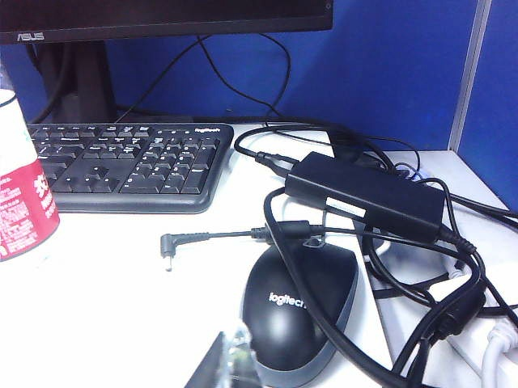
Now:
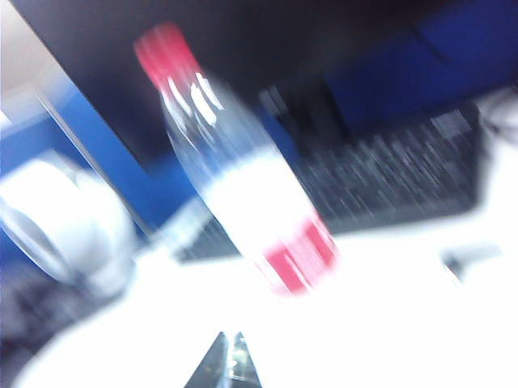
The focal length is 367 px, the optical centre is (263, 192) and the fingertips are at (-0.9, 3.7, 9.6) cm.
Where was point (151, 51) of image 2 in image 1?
out of view
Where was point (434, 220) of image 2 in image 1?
[170, 215]
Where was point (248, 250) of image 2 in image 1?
out of view
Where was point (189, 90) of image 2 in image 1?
out of view
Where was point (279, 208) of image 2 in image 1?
out of view
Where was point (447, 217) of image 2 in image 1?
[182, 214]
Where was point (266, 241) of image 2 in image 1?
out of view
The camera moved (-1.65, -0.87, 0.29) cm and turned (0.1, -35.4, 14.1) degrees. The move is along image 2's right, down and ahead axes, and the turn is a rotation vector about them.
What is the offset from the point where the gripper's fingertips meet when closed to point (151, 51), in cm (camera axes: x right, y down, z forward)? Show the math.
Same point in image 1: out of view, so can't triangulate
Estimated depth ≈ 16.6 cm
Right of the camera = (x - centre x) · depth / focal length = (151 - 263) · 16.6 / 367 = -5.1 cm
Down from the camera = (y - centre y) · depth / focal length = (51 - 192) · 16.6 / 367 = -6.4 cm
Offset = (right, down, depth) - fingertips = (-5.1, -6.4, 16.6) - (-0.9, 3.7, 9.6) = (-4.2, -10.1, 7.0) cm
Between the fingers? no
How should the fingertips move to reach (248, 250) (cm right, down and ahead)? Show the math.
Same point in image 1: out of view, so can't triangulate
Estimated depth ≈ 19.0 cm
Right of the camera = (x - centre x) · depth / focal length = (248 - 263) · 19.0 / 367 = -0.8 cm
Down from the camera = (y - centre y) · depth / focal length = (250 - 192) · 19.0 / 367 = 3.0 cm
Offset = (right, down, depth) - fingertips = (-0.8, 3.0, 19.0) - (-0.9, 3.7, 9.6) = (0.1, -0.7, 9.4) cm
Between the fingers? no
